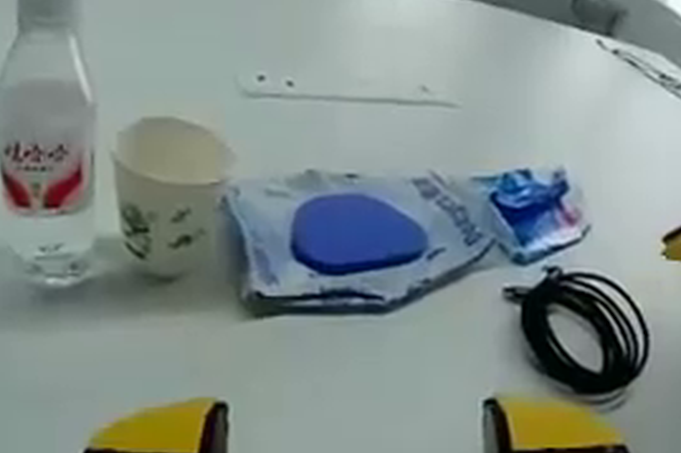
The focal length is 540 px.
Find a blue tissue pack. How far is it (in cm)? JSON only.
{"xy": [332, 239], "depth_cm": 37.3}
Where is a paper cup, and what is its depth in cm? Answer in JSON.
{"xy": [170, 160], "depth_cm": 29.5}
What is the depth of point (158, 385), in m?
0.250
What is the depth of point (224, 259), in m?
0.343
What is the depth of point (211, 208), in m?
0.296
